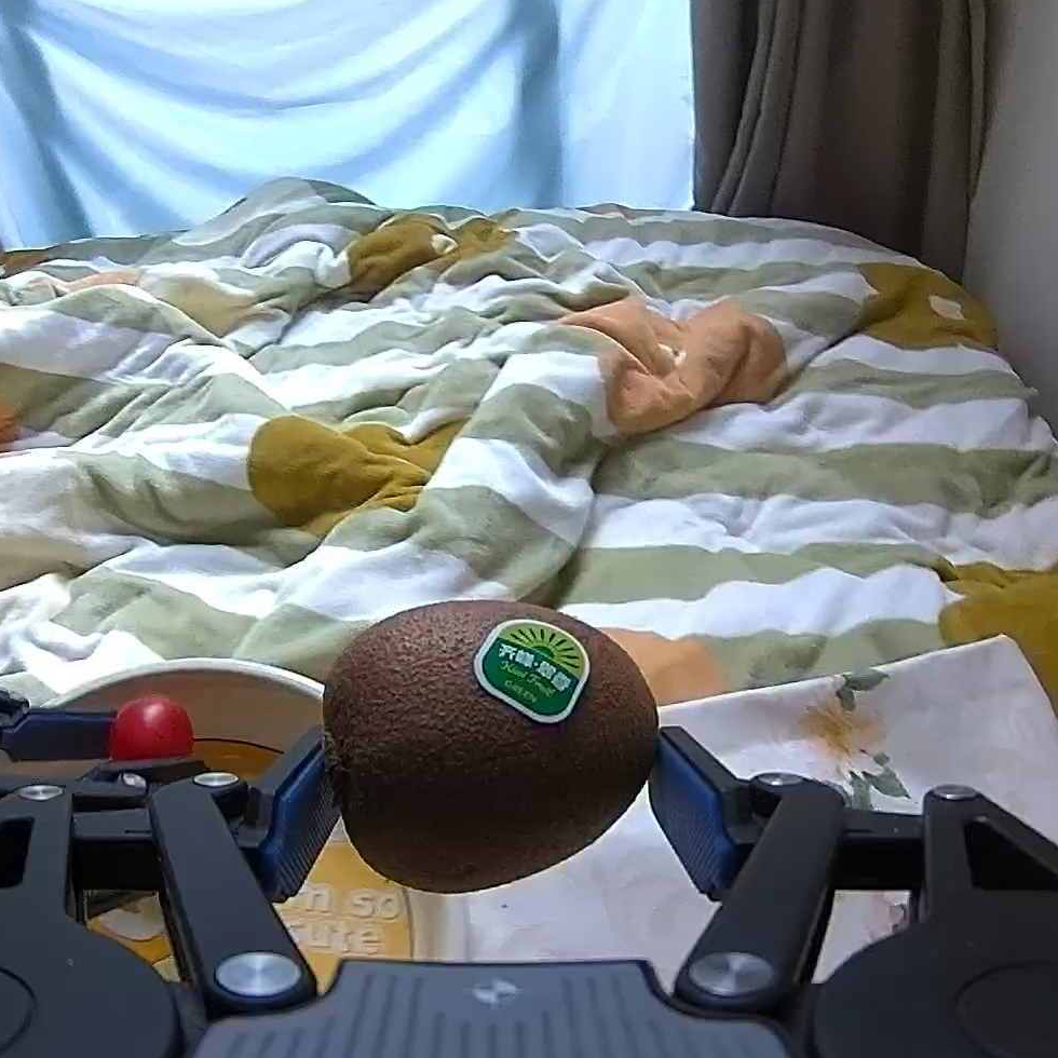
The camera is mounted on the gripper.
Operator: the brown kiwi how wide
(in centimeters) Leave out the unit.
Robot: 5.0
